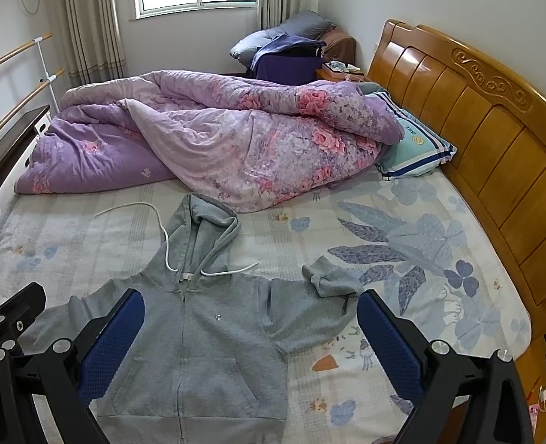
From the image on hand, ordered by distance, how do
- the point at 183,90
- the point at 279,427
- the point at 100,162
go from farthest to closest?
the point at 183,90 → the point at 100,162 → the point at 279,427

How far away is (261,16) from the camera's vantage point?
81.74 inches

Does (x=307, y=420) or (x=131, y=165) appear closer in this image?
(x=307, y=420)

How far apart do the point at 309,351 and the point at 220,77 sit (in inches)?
43.08

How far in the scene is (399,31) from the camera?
110.0 cm

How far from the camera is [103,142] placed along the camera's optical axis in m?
0.84

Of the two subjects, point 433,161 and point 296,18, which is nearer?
point 433,161

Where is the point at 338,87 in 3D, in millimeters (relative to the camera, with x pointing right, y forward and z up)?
(235, 805, 458)

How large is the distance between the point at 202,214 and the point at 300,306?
1.170 feet

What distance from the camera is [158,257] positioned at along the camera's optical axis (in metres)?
0.62

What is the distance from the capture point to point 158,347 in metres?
0.49

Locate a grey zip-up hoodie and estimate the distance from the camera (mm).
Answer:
(202, 351), 498 mm

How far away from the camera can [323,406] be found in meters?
0.44

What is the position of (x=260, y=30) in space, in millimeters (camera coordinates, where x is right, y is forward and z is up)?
(-85, 2192, 1965)

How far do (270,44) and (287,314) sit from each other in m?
1.98

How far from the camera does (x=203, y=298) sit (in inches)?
22.80

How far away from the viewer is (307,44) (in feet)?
5.54

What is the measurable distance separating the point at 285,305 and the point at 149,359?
12.85 inches
